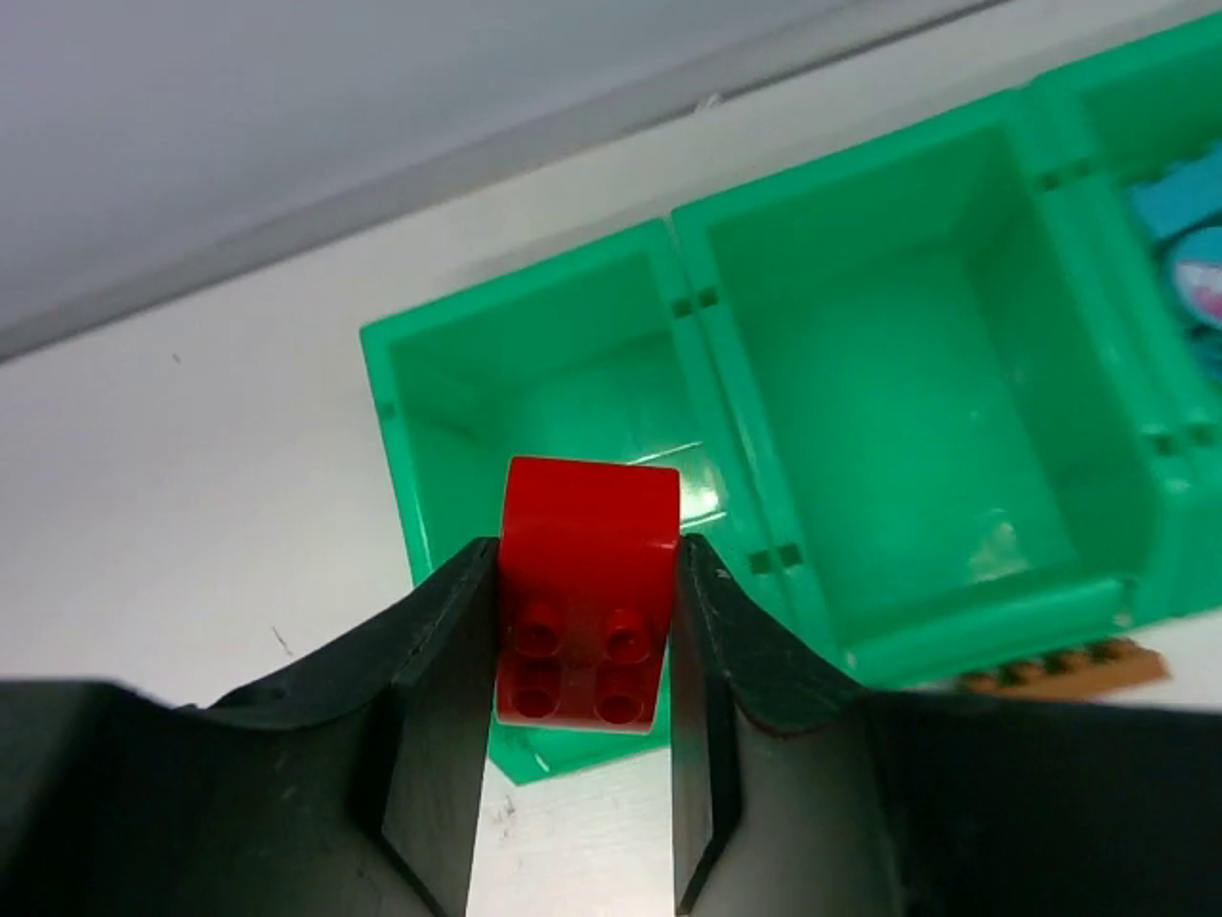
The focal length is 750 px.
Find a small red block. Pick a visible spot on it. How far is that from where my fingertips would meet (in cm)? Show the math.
Where the fingertips would meet: pixel (575, 555), depth ≈ 14.9 cm
Small red block: pixel (587, 554), depth ≈ 12.9 cm
Forward = object depth − fingertip depth = 12.9 − 14.9 = -2.0 cm
Right of the fingertips ≈ 0.3 cm
Down from the fingertips ≈ -0.2 cm
Distance = √(forward² + right² + down²) = √((-2.0)² + 0.3² + (-0.2)²) = 2.0 cm
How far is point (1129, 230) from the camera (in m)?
0.221
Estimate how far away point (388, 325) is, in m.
0.271
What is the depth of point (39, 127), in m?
0.290
